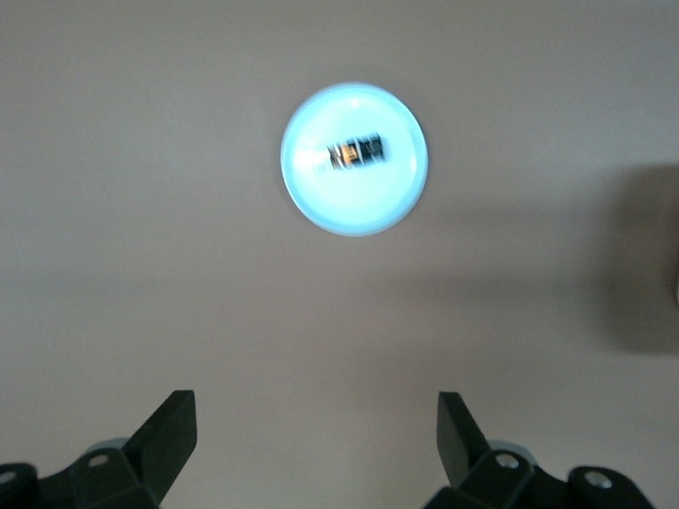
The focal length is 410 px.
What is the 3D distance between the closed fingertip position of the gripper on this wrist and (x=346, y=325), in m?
0.42

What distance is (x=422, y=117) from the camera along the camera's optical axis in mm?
528

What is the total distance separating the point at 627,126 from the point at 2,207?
0.86m

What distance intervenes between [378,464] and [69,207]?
593mm

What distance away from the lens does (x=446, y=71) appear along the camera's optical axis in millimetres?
516

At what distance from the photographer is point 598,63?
1.647 feet

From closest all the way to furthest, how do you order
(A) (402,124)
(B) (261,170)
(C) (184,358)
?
1. (A) (402,124)
2. (B) (261,170)
3. (C) (184,358)

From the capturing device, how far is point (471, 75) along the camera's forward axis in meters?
0.52

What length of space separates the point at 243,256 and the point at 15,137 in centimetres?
35.8

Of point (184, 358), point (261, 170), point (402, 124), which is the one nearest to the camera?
point (402, 124)

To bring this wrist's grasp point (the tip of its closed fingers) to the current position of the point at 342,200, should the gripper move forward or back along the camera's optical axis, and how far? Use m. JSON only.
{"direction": "forward", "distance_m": 0.386}

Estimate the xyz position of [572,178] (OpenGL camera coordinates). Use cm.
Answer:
(29.8, 10.4, -53.0)

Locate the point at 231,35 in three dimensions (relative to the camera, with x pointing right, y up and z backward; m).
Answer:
(-0.143, 0.288, -0.525)

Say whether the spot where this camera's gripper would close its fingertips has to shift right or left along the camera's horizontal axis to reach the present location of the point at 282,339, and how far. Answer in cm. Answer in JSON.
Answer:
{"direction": "left", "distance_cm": 7.7}

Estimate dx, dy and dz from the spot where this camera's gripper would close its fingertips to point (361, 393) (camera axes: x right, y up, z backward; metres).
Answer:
(0.037, -0.137, -0.442)

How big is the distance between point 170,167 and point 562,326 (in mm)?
585

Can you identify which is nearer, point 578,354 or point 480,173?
point 480,173

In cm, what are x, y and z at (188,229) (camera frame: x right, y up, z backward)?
(-21.8, 4.1, -57.7)

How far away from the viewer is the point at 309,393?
2.008ft

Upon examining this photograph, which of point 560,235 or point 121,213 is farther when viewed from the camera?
point 121,213

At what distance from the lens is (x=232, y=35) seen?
52.5cm

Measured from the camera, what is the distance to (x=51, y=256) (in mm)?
599

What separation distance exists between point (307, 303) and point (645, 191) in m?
0.47

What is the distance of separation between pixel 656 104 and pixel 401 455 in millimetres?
587

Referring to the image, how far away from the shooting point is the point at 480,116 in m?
0.52

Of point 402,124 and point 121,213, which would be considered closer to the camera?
point 402,124

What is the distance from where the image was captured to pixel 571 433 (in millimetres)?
596
